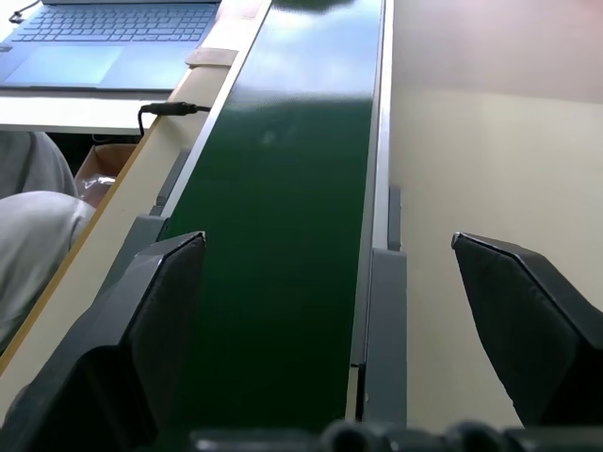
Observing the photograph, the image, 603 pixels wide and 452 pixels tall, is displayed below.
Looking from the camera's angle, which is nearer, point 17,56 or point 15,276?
point 15,276

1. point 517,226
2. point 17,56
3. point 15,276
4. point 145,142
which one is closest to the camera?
point 517,226

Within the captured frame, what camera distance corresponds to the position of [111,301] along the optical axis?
65 millimetres

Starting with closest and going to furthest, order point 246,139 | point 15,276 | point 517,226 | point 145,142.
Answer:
point 246,139 → point 517,226 → point 145,142 → point 15,276

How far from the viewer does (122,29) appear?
0.536 metres

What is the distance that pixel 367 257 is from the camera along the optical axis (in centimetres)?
13.5

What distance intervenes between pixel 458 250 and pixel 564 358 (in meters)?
0.045

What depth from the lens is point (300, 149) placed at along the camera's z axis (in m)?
0.169

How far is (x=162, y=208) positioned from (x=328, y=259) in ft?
0.249

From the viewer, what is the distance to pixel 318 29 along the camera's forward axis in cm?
23.2

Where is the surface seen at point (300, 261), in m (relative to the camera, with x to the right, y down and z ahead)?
(0.000, 0.012, 0.134)

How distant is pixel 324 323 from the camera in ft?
0.390

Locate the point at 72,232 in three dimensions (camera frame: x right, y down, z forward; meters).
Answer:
(-0.271, 0.006, 0.438)

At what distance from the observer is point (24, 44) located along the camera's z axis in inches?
20.80

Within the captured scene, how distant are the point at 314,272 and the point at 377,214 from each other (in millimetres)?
38

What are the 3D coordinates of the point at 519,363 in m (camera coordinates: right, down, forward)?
(0.044, 0.027, 0.074)

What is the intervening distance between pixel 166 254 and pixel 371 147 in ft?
0.393

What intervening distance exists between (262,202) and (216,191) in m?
0.022

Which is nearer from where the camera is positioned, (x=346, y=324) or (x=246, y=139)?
(x=346, y=324)

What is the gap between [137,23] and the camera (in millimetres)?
546

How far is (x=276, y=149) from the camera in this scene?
17.0 cm

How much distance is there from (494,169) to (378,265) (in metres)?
0.170

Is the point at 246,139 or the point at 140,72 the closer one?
the point at 246,139
